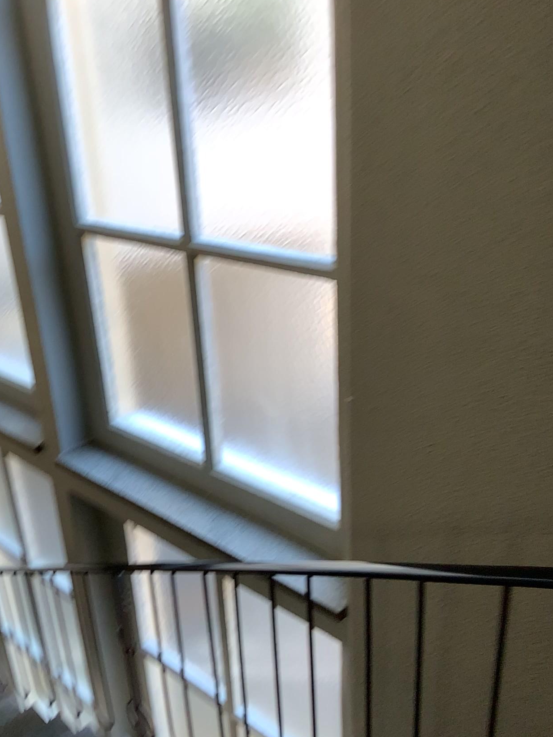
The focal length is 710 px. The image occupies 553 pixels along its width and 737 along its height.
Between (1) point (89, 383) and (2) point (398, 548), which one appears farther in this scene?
(1) point (89, 383)

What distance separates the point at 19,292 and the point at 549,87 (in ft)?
7.40

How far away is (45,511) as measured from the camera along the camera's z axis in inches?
161

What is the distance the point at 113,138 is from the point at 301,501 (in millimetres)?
1527

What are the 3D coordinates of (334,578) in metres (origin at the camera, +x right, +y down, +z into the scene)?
(0.17, 0.60, 2.06)

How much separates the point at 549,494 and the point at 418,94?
87cm

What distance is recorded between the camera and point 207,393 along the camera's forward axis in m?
2.60

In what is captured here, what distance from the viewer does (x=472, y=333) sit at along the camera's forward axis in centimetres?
152

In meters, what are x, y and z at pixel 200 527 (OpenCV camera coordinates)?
(-0.27, 0.57, 2.56)

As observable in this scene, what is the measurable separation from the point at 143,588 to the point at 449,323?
1666 mm

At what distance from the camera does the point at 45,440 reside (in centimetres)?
333

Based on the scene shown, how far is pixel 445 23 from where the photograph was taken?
1.34m

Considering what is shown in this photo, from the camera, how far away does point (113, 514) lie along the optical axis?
307 centimetres

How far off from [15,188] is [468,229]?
1944 millimetres

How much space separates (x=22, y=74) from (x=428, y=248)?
1.87 m

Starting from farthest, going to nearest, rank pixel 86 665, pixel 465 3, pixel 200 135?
pixel 86 665
pixel 200 135
pixel 465 3

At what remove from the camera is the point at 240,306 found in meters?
2.36

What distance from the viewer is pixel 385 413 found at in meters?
1.75

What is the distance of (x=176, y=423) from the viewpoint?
120 inches

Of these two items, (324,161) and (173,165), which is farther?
(173,165)

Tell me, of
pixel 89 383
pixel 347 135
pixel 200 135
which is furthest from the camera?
pixel 89 383

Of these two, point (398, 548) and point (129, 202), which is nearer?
point (398, 548)

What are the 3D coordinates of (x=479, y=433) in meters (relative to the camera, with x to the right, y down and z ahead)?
(0.45, 0.14, 1.59)
